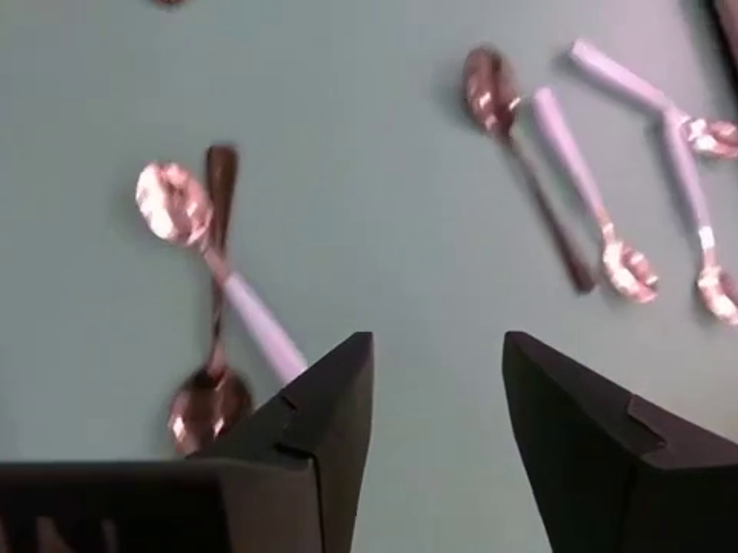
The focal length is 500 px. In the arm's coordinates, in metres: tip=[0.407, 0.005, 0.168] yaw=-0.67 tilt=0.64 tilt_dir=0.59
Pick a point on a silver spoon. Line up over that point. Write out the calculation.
Silver spoon: at (632, 277)
Spot straight below the gripper: (354, 381)
Error right in the picture ≈ 0.183 m
Error up in the picture ≈ 0.070 m
Picture right, in the arm's axes = (cos(yaw), sin(yaw)) = (cos(-0.67), sin(-0.67)) = (0.784, -0.621)
Picture up, in the arm's axes = (-sin(yaw), cos(yaw)) = (0.621, 0.784)
Move = error right × picture right + error up × picture up = 0.183 × (0.784, -0.621) + 0.070 × (0.621, 0.784) = (0.187, -0.059) m
New position = tip + move = (0.407, 0.005) + (0.187, -0.059) = (0.594, -0.054) m
Length of the move = √(0.187² + (-0.059)²) = 0.196 m
Lined up before moving (within 0.02 m)? 0.196 ≥ 0.02, so no
